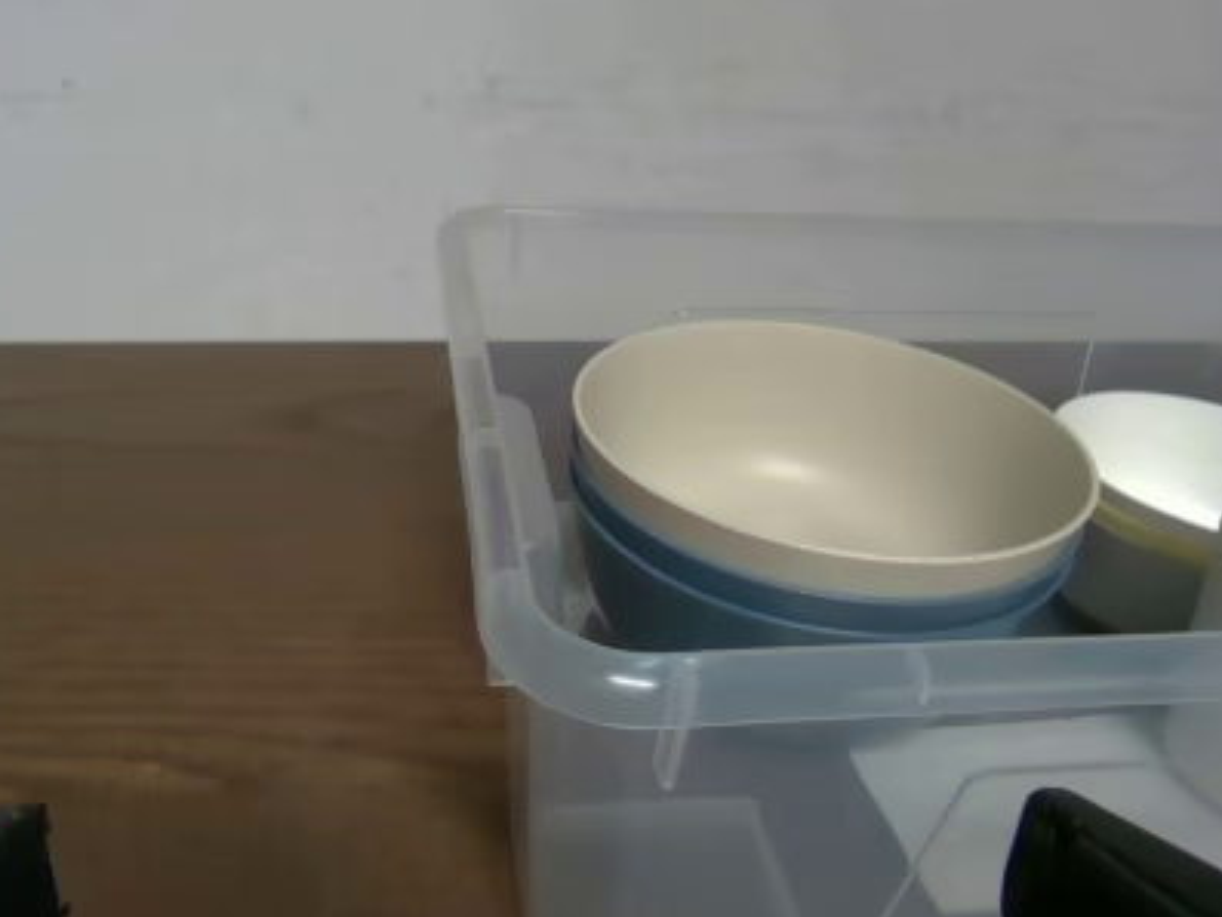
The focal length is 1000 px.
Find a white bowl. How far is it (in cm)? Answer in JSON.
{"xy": [823, 453], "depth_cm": 39.2}
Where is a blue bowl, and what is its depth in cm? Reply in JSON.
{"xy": [884, 616], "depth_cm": 26.9}
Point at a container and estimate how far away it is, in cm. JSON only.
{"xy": [767, 792], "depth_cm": 19.4}
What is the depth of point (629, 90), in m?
0.547
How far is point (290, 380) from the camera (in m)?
0.558
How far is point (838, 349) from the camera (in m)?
0.388
